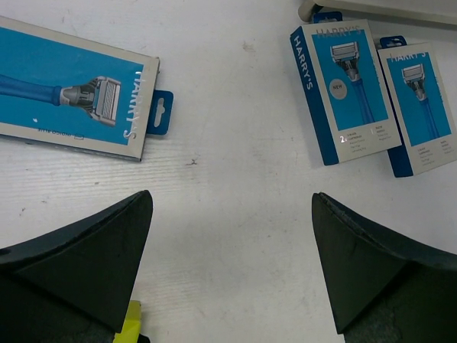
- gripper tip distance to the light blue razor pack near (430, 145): 41cm
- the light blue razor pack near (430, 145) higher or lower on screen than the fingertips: higher
